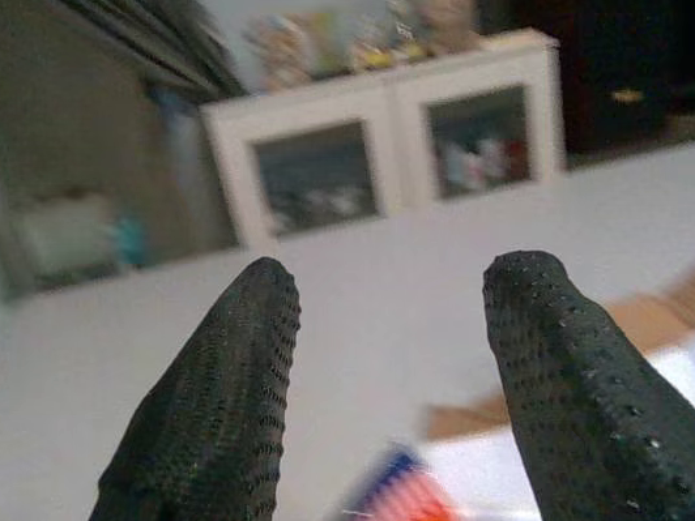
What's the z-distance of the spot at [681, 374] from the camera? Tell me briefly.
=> Looking through the camera, the spot at [681, 374] is about 26.2 cm away.
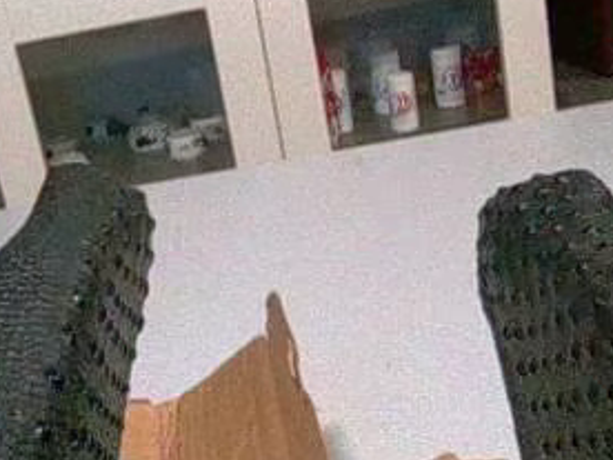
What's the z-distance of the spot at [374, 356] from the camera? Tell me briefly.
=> Looking through the camera, the spot at [374, 356] is about 42.3 cm away.
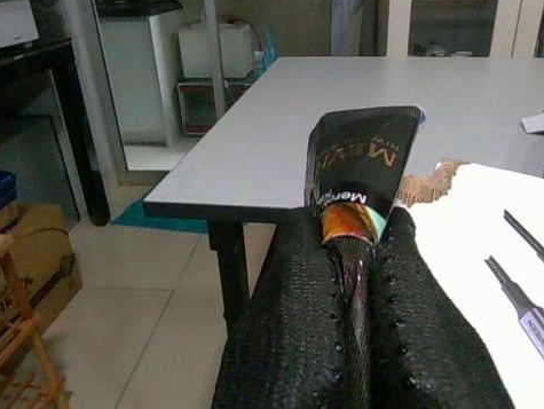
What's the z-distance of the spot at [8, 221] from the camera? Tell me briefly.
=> Looking through the camera, the spot at [8, 221] is about 118.4 cm away.
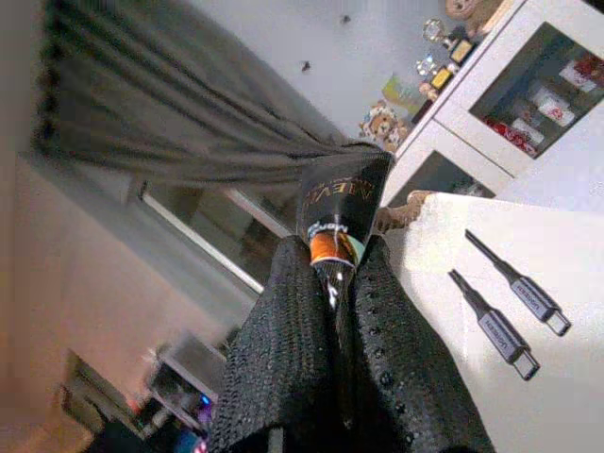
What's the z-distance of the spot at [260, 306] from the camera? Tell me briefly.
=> Looking through the camera, the spot at [260, 306] is about 7.2 cm away.
